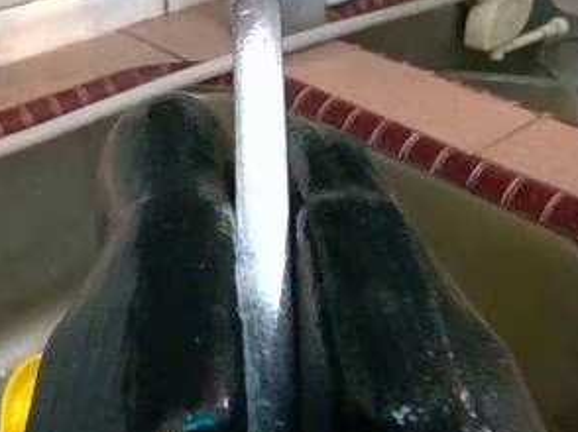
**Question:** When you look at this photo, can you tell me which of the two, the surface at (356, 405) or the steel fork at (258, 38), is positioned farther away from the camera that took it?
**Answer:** steel fork at (258, 38)

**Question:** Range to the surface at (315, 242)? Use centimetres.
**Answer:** 7.1

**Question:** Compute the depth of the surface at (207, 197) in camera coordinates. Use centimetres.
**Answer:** 7.4

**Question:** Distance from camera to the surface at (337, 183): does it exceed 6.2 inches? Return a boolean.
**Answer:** false

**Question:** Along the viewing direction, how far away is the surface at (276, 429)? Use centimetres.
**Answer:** 7.1

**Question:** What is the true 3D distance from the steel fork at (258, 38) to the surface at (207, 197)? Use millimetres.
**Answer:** 26

